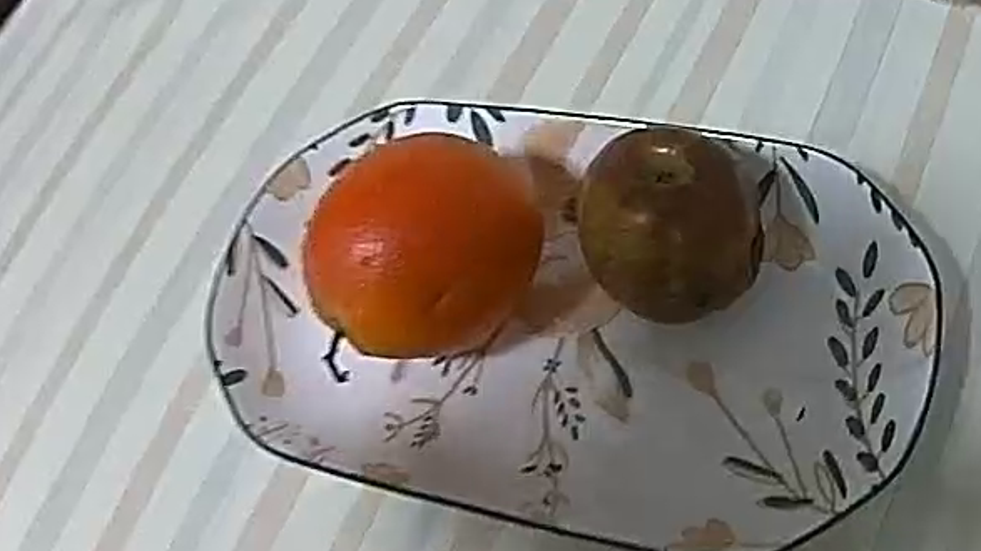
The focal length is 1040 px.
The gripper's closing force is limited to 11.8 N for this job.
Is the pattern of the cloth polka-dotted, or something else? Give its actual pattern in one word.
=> Striped
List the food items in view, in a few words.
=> An orange and a brownish, apple-like fruit
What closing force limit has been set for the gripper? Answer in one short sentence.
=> The closing force limit is 11.8 N.
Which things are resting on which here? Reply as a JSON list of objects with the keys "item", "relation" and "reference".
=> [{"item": "orange fruit", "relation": "on", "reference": "plate"}, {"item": "brownish fruit", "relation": "on", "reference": "plate"}, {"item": "plate", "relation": "on", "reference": "cloth"}]
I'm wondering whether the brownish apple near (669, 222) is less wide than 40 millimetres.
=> no
